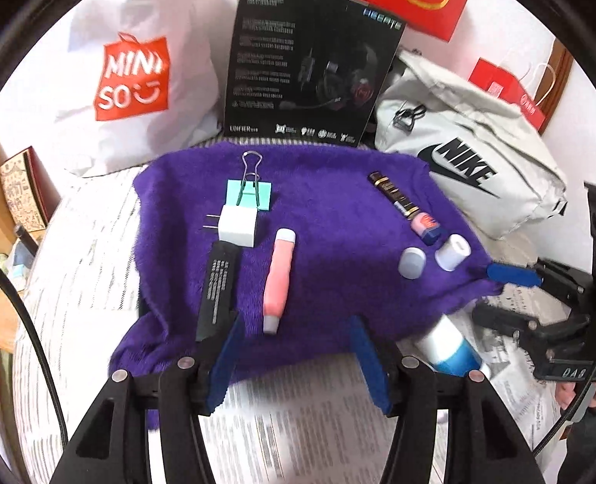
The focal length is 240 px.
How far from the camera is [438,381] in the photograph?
0.209 feet

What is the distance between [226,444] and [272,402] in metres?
0.045

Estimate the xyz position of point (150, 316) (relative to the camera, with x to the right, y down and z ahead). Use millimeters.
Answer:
(-88, 43, 117)

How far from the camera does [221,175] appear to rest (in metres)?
0.232

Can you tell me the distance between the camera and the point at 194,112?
237 mm

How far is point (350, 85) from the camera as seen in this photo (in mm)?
271

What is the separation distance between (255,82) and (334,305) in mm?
277

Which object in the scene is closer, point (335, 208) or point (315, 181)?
point (335, 208)

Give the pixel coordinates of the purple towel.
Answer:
(324, 203)

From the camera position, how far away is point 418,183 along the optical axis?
0.970 ft

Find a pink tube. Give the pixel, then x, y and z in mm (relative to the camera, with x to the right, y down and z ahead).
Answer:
(277,278), at (-15, 26, 170)

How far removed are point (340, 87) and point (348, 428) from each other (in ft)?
1.221

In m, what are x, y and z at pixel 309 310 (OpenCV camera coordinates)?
(0.009, 0.051, 0.172)

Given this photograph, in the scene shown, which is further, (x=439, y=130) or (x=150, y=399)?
(x=439, y=130)

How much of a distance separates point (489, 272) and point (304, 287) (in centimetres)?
17.8

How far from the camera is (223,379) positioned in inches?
2.99

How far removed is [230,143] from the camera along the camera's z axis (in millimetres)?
233

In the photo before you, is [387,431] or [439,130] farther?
[439,130]

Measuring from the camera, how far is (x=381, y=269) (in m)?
0.209
